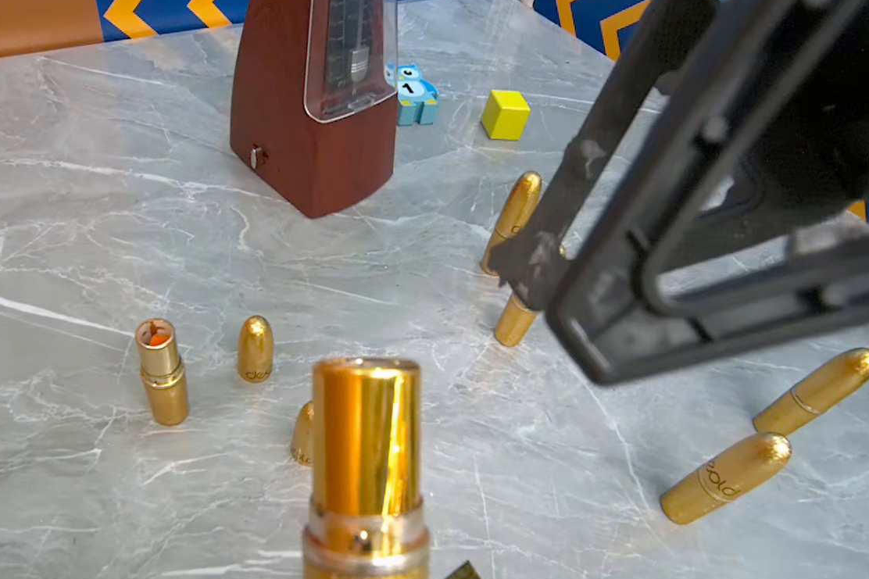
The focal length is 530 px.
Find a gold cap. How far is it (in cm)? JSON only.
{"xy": [755, 459], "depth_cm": 23.7}
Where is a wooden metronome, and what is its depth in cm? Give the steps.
Position in the image: (312, 81)
Edge pixels: (239, 48), (393, 48)
Apparent size = 393 − 239 = 154 px
True size ≈ 10.2 cm
Distance = focal length × true size / apparent size = 530 × 10.2 / 154 = 35.1 cm
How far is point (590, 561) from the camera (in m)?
0.262
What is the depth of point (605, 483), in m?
0.291
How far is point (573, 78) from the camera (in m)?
0.593
